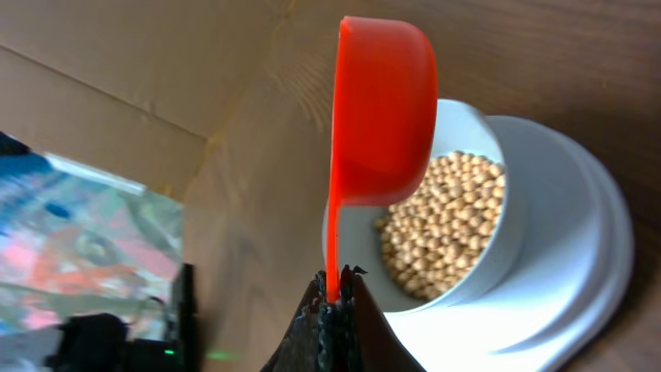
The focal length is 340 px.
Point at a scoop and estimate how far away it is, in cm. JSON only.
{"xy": [386, 91], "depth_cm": 9.5}
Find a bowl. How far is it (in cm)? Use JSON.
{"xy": [465, 134], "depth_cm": 18.7}
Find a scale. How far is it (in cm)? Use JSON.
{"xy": [520, 330], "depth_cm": 15.5}
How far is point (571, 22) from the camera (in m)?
0.232
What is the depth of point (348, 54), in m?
0.095
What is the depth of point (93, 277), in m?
1.034
